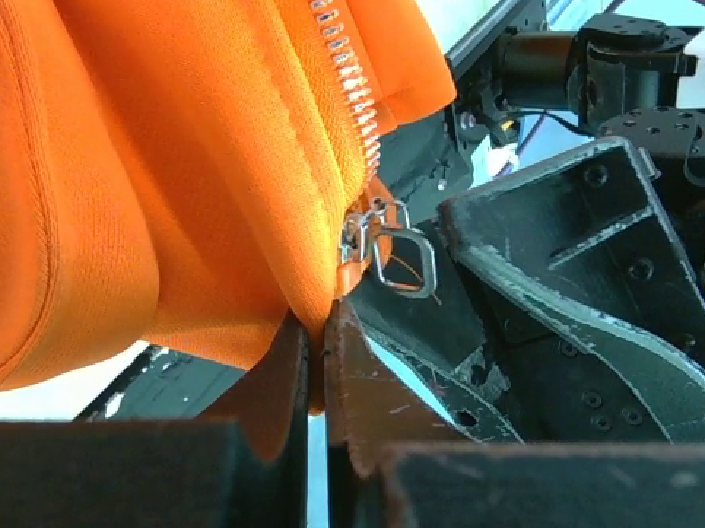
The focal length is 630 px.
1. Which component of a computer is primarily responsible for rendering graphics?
The graphics processing unit (GPU)
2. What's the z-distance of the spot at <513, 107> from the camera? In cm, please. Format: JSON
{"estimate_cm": 51.7}
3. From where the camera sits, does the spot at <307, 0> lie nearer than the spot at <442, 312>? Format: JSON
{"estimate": true}
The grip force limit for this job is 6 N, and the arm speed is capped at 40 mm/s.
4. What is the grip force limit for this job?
6 N
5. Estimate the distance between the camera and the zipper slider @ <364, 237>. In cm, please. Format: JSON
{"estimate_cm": 14.3}
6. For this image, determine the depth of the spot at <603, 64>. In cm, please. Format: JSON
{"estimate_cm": 43.8}
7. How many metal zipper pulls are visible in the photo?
One
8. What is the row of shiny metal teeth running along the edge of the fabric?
A zipper
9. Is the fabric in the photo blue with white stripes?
No, the fabric is plain orange.
